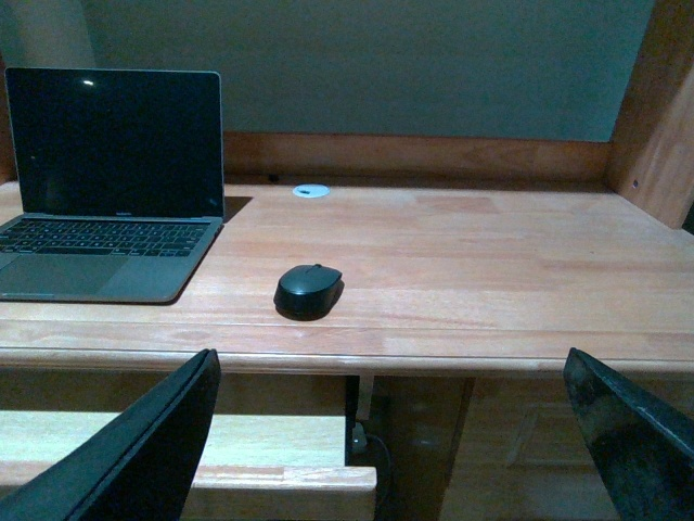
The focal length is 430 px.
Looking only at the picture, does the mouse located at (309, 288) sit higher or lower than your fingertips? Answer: The mouse located at (309, 288) is higher in the picture.
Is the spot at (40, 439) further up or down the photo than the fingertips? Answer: The spot at (40, 439) is further down in the photo.
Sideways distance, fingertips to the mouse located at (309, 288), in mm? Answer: Maybe 46 millimetres to the left.
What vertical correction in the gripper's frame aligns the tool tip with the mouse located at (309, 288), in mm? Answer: Move the gripper 162 millimetres down.
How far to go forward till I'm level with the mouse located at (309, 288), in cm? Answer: About 28.1 centimetres, forward only.
